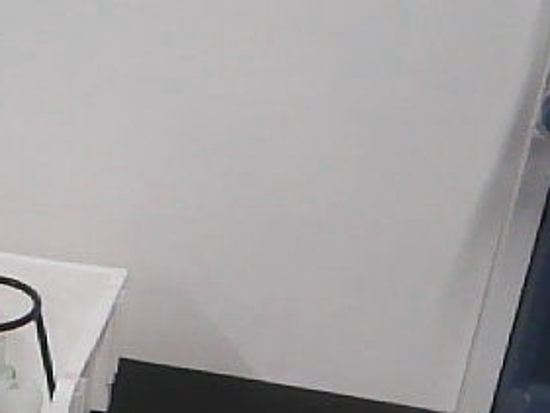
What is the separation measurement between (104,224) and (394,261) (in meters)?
0.243

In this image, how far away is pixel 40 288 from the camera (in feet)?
2.459

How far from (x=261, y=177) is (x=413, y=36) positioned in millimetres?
162

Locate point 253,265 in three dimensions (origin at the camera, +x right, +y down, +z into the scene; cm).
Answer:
(-1.8, 5.0, 81.3)

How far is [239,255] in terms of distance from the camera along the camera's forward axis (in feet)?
2.658

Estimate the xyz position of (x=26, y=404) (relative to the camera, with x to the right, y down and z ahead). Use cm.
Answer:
(-17.5, 13.9, 66.9)

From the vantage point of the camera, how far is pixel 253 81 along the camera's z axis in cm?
76.1

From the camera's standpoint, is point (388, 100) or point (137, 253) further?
point (137, 253)

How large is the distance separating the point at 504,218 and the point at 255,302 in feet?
0.705

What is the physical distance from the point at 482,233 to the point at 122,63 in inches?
12.54

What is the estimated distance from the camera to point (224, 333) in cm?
83.6

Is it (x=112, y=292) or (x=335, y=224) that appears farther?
(x=335, y=224)

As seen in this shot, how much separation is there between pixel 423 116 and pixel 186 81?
0.613 ft

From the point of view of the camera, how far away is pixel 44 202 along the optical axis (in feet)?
2.638

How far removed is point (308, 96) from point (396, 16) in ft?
0.293

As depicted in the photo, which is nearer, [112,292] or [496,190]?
[112,292]

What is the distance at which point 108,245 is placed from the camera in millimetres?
814

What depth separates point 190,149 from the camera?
78.2 centimetres

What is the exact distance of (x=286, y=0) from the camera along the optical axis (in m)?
0.740

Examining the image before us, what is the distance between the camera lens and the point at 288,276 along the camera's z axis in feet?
2.671

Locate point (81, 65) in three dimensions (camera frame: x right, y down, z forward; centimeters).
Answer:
(-15.4, -11.2, 76.4)
